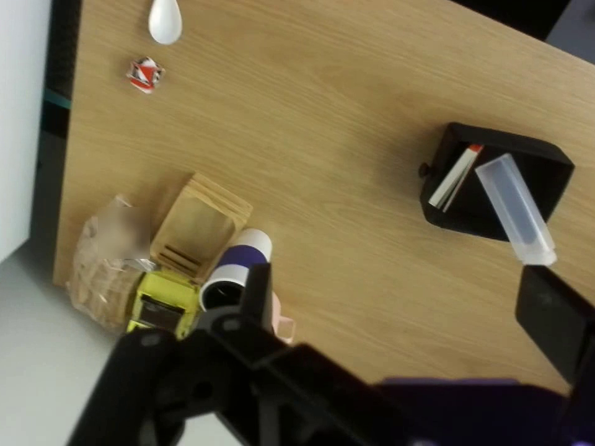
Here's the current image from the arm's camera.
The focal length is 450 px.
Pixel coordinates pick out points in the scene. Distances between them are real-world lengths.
- What distance separates the spot at pixel x=322, y=111 from the spot at pixel x=227, y=124? Answer in a sentence.
- Measured point to point, the spot at pixel x=322, y=111 and the spot at pixel x=227, y=124 are 15.1 centimeters apart.
- Between the spot at pixel x=421, y=244 and the spot at pixel x=282, y=306, which is nearer the lens? Answer in a sentence.
- From the camera's viewpoint, the closer of the spot at pixel x=282, y=306 and the spot at pixel x=421, y=244 is the spot at pixel x=421, y=244.
- Which lies at a shorter distance from the camera: the spot at pixel x=322, y=111 or the spot at pixel x=39, y=122? Answer in a sentence.
- Comparing the spot at pixel x=322, y=111 with the spot at pixel x=39, y=122, the nearer to the camera is the spot at pixel x=322, y=111.
- The spot at pixel x=407, y=388 or the spot at pixel x=227, y=124, which one's closer? Answer in a sentence.
- Between the spot at pixel x=407, y=388 and the spot at pixel x=227, y=124, the nearer to the camera turns out to be the spot at pixel x=407, y=388.
